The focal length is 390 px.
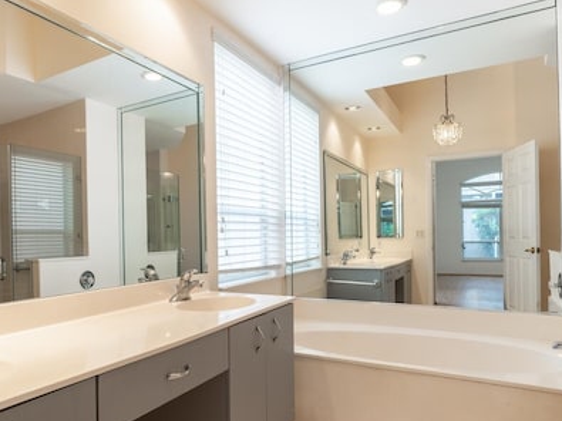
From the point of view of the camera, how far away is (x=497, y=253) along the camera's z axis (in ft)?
9.65

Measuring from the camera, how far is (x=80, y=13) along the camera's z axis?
1576 mm

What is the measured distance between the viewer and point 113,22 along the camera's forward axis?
1.74 metres

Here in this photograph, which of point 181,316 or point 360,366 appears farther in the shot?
point 360,366

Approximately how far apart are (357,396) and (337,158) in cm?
201

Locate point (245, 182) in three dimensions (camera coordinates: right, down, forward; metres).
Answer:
(-0.26, -0.19, 2.76)

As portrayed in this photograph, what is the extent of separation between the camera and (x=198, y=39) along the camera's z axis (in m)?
2.33

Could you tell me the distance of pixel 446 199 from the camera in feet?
10.1

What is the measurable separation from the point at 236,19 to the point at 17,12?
1438 mm

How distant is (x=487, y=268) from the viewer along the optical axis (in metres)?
2.93

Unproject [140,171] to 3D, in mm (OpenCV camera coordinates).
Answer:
(-707, -193, 1916)

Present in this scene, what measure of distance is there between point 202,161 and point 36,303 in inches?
48.5

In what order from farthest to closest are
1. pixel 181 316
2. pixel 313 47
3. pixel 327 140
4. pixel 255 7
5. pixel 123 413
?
pixel 327 140 > pixel 313 47 > pixel 255 7 > pixel 181 316 > pixel 123 413

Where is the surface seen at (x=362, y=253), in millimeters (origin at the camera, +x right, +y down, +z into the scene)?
(644, 362, 3290)

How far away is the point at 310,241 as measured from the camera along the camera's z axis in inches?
134

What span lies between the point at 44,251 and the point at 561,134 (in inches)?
114

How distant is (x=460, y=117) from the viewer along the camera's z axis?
10.1 ft

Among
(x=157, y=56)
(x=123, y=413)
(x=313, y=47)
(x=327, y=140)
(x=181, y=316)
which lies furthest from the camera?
(x=327, y=140)

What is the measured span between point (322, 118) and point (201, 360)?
8.96 feet

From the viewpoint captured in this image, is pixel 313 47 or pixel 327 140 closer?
pixel 313 47

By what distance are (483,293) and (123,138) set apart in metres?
2.53

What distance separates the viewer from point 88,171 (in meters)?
1.62
